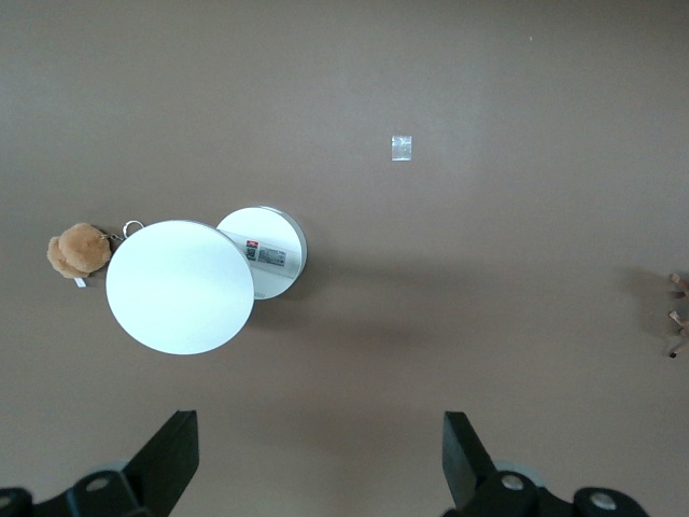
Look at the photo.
Could you estimate how far point (169, 159) is from the camera? Reply in plain English. Answer: The depth is 53.9 cm.
Could you estimate how far point (458, 330) is from the camera? Reply in plain English. Answer: The depth is 56.0 cm.
Could you estimate how far point (381, 66) is from the camera? Reply in plain English. Answer: The depth is 50.3 cm.
Could you estimate how far point (654, 19) is from the camera? Reply in plain English. Answer: The depth is 47.7 cm.
Could you estimate how far point (323, 129) is from the camera? Reply in plain English. Answer: The depth is 52.1 cm.
